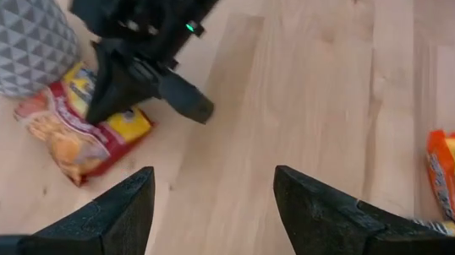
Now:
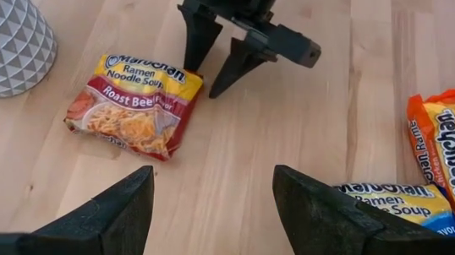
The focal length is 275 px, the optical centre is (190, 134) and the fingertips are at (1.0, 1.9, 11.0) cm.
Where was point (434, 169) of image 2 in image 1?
[453, 205]
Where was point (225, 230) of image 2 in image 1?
[238, 247]
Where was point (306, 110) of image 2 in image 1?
[325, 135]
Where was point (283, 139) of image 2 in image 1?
[300, 162]
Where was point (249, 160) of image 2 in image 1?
[265, 181]
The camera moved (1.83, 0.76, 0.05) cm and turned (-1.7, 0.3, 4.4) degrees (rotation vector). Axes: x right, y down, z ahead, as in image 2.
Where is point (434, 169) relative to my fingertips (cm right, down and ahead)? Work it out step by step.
Same point in image 1: (453, 205)
Lens distortion: small
Corrected for the turn = (453, 205) rotated by (1.7, -0.3, -4.4) degrees = (453, 176)
Parallax in x = 453 - 434 = 19 px
Pixels from centre = 453 - 190 = 263 px
Depth = (focal length * move right - pixels from centre * move ahead) / parallax = (275 * 1.83 - 263 * 0.05) / 19 = (503.25 - 13.15) / 19 = 490.1 / 19 = 25.8 cm
Right of the camera ~ 23.2 cm
Down from the camera ~ 3.3 cm
From the fingertips = (right, down, depth) - fingertips = (23.2, 3.3, 25.8) - (1.0, 1.9, 11.0) = (22.2, 1.4, 14.8) cm
Between the fingers? no
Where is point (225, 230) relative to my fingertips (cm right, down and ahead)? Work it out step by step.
Same point in image 1: (238, 247)
Lens distortion: small
Corrected for the turn = (238, 247) rotated by (1.7, -0.3, -4.4) degrees = (244, 234)
Parallax in x = 244 - 225 = 19 px
Pixels from centre = 244 - 190 = 54 px
Depth = (focal length * move right - pixels from centre * move ahead) / parallax = (275 * 1.83 - 54 * 0.05) / 19 = (503.25 - 2.7) / 19 = 500.55 / 19 = 26.3 cm
Right of the camera = (x - centre x) * depth / focal length = (225 - 190) * 26.3 / 275 = 3.3 cm
Down from the camera = (y - centre y) * depth / focal length = (230 - 134) * 26.3 / 275 = 9.2 cm
From the fingertips = (right, down, depth) - fingertips = (3.3, 9.2, 26.3) - (1.0, 1.9, 11.0) = (2.3, 7.3, 15.3) cm
Between the fingers? no
